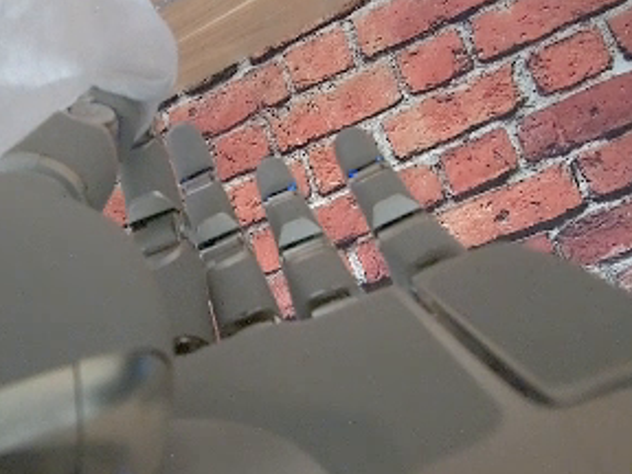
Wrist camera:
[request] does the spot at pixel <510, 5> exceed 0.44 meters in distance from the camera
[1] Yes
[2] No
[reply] [1] Yes
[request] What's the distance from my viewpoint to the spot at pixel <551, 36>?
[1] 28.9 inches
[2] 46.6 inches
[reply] [1] 28.9 inches
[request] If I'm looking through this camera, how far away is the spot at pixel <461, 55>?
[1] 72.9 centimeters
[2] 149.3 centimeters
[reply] [1] 72.9 centimeters
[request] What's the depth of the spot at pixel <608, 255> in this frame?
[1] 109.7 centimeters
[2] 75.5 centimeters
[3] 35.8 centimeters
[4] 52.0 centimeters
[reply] [2] 75.5 centimeters
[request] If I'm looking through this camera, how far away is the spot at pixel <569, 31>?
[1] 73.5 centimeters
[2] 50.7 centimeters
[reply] [1] 73.5 centimeters
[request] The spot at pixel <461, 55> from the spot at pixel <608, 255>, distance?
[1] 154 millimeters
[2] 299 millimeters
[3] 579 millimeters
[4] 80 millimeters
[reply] [2] 299 millimeters
